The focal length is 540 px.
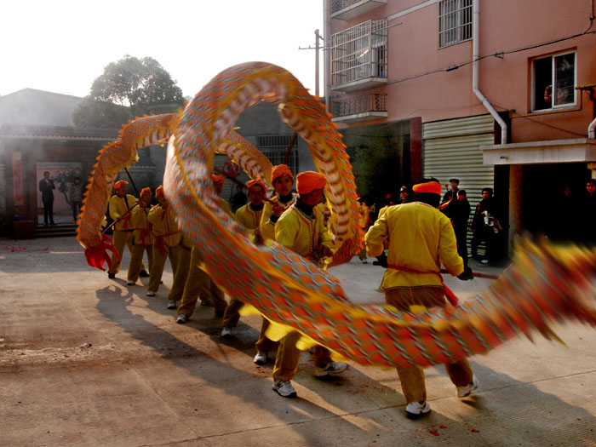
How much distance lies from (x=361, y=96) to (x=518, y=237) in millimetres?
15378

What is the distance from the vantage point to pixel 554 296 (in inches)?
86.7

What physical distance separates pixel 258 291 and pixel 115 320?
4.92 meters

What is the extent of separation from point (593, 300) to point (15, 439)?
3.35m

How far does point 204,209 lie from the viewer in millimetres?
2622

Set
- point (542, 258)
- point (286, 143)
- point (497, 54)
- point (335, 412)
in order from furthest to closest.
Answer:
1. point (286, 143)
2. point (497, 54)
3. point (335, 412)
4. point (542, 258)

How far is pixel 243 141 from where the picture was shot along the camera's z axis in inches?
320

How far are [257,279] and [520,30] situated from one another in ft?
38.4

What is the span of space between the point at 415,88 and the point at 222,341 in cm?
1131

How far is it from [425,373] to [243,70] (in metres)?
2.97

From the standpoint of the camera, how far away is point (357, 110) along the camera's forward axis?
1750 cm

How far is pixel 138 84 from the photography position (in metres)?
28.0

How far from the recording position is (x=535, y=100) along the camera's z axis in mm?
11849

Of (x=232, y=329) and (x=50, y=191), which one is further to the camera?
(x=50, y=191)

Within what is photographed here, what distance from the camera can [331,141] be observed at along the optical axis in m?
5.15

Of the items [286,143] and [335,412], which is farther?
[286,143]

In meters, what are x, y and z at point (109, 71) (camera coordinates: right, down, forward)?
(-9.40, -7.56, 27.37)

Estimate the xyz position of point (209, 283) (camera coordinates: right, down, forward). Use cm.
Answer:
(-115, 78, 710)

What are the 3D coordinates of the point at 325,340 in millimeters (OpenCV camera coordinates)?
(116, 486, 2261)

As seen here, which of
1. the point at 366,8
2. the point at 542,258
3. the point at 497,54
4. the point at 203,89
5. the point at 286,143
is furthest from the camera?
the point at 286,143

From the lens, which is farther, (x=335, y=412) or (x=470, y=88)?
(x=470, y=88)

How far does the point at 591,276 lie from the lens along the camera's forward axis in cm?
218

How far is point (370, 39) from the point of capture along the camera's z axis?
16.4 metres
